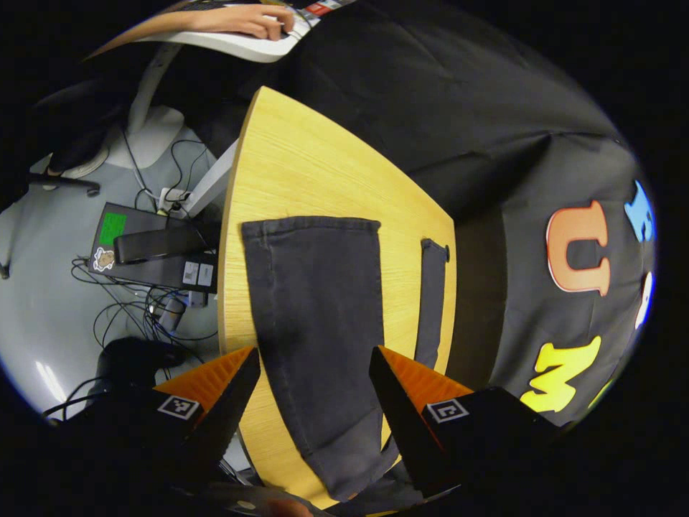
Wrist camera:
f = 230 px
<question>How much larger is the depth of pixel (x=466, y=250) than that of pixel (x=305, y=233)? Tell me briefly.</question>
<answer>Just about 50.0 cm.</answer>
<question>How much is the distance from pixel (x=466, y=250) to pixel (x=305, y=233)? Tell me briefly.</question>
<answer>Roughly 67.4 cm in a straight line.</answer>
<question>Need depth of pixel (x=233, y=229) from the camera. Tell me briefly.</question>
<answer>Approximately 15.8 cm.</answer>
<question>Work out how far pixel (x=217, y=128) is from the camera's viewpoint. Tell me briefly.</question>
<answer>58.2 cm from the camera.</answer>
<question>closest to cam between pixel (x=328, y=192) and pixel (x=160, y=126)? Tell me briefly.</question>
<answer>Pixel (x=328, y=192), by the look of it.</answer>
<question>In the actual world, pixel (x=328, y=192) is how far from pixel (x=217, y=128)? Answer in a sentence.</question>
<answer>It's about 68.5 cm.</answer>
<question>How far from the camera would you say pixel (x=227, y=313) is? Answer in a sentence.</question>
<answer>Pixel (x=227, y=313) sits about 14.8 cm away.</answer>
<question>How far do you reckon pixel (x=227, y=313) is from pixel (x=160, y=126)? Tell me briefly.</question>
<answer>About 80.2 cm.</answer>
